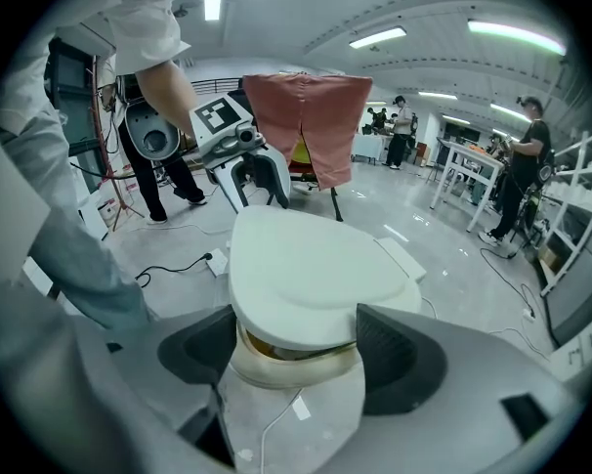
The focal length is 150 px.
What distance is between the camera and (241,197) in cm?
19.9

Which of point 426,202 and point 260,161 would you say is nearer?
point 260,161

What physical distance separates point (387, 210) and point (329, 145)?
94.4 centimetres

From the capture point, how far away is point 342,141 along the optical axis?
0.745 metres

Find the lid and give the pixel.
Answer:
(303, 275)

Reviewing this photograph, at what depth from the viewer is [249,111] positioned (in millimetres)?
1222

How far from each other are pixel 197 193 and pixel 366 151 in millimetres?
3596

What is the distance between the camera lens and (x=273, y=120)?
65.4 centimetres

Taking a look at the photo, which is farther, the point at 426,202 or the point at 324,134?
the point at 426,202

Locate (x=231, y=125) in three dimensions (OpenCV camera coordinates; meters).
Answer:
(-0.095, -0.162, 0.175)

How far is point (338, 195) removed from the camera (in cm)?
151.3

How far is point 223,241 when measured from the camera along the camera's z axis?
87.4 cm

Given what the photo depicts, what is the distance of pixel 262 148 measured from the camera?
0.716ft

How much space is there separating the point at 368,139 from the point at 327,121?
3241 mm

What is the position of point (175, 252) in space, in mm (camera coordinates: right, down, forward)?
(-762, 101, 781)

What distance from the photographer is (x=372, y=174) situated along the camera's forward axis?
2431mm

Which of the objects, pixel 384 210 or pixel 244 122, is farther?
pixel 384 210

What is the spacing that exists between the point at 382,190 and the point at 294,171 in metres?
1.368
